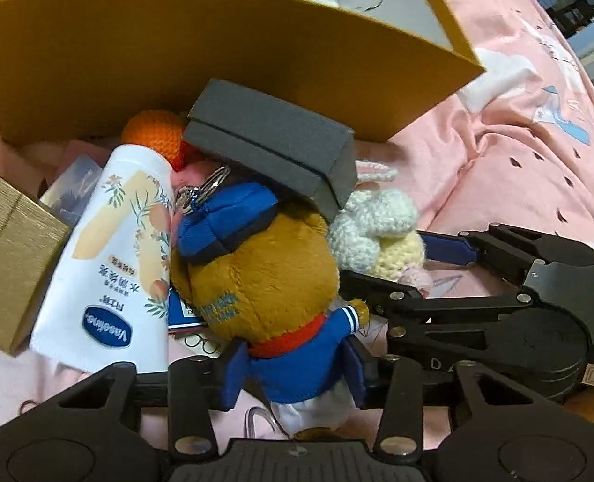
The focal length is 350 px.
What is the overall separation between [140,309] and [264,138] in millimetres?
83

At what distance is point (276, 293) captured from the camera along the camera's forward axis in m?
0.128

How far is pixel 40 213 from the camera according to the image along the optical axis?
108 mm

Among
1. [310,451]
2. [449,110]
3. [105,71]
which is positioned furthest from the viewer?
[449,110]

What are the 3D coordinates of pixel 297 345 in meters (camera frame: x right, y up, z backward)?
(0.000, -0.040, -0.131)

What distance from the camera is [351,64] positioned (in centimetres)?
16.0

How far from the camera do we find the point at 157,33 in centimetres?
12.7

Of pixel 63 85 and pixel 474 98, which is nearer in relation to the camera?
pixel 63 85

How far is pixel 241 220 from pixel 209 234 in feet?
0.045

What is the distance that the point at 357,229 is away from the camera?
167 mm

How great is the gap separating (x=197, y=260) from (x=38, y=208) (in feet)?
0.225

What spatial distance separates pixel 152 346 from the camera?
0.125 meters

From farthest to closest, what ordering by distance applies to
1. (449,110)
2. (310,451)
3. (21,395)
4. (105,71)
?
(449,110)
(105,71)
(21,395)
(310,451)

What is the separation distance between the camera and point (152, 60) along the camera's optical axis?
14.1cm

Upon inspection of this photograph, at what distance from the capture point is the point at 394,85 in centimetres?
17.8

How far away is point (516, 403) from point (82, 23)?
201 mm

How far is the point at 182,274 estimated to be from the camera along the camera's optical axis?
5.75 inches

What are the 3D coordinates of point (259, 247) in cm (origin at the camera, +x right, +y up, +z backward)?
(-1.4, -0.2, -13.4)

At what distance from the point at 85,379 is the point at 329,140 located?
11.6cm

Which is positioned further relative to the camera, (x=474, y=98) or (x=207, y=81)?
(x=474, y=98)

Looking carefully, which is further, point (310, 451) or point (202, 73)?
point (202, 73)

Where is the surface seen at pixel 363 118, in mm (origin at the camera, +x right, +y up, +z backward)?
(41, 76, -207)

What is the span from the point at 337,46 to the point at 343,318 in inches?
4.90
